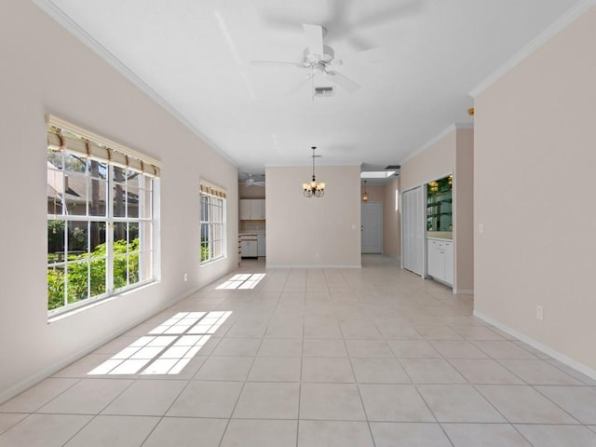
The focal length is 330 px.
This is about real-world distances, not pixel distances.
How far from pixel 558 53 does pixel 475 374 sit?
2.74m

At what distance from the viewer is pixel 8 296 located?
2166 millimetres

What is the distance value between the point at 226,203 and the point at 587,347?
685 cm

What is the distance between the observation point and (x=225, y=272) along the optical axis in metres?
7.76

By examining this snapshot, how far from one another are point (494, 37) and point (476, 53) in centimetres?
27

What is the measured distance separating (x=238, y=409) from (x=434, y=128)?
540 centimetres

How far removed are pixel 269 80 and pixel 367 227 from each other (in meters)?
9.58

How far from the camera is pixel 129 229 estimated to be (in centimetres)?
388

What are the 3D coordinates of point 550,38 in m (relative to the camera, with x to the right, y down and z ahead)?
(2.19, -1.60, 2.85)

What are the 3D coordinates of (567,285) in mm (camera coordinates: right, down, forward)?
(2183, 501, 2662)

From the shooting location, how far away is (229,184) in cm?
817

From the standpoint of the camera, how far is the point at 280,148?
279 inches

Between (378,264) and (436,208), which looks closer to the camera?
(436,208)

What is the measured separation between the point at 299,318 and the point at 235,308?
1.01 metres

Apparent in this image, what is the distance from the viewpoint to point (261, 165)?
29.3 feet

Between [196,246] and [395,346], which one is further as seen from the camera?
[196,246]

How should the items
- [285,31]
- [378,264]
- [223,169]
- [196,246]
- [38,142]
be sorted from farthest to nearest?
1. [378,264]
2. [223,169]
3. [196,246]
4. [285,31]
5. [38,142]

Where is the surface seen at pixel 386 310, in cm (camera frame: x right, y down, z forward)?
(118, 117, 441)

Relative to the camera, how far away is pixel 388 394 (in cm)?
224

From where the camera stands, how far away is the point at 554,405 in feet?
6.87

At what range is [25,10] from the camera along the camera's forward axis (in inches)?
90.4

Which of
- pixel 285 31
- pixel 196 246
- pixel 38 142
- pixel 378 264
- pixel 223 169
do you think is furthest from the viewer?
pixel 378 264

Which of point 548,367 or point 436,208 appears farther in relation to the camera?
point 436,208
